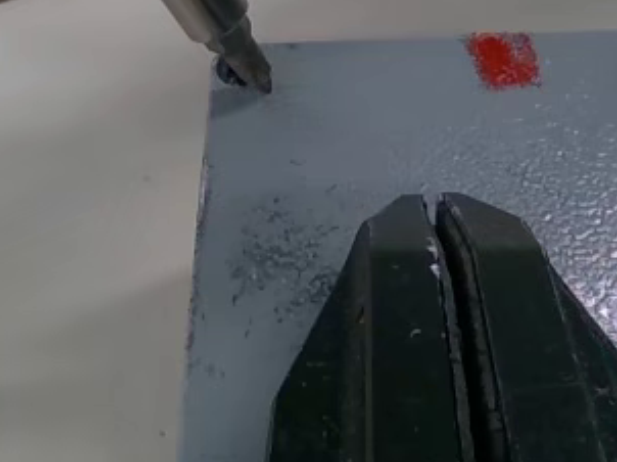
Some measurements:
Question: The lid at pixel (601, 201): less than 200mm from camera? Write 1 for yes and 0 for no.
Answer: 1

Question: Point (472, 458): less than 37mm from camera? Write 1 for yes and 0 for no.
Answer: 0

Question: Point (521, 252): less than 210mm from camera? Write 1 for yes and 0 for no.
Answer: 1

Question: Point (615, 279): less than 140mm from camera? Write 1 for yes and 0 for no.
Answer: 1

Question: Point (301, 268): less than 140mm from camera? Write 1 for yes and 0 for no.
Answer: 1

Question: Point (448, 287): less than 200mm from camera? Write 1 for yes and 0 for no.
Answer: 1

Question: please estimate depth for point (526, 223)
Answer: 93mm

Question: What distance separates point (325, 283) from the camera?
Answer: 93mm

